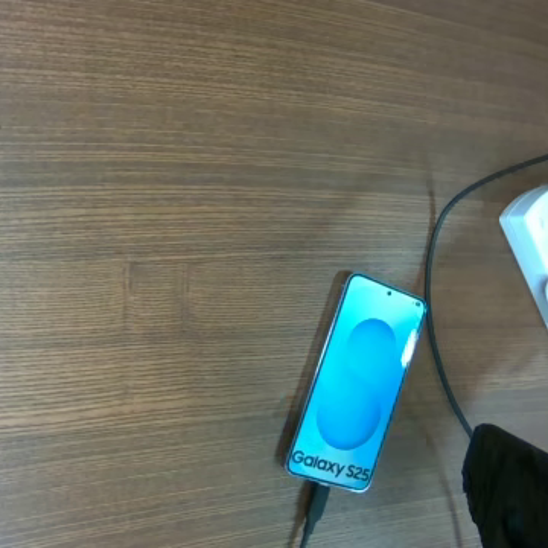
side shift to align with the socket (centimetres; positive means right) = 23.9
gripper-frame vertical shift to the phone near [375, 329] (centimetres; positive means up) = -11.6
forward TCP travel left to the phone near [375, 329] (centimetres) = 22.8
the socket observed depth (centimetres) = 37.5
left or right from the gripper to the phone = right
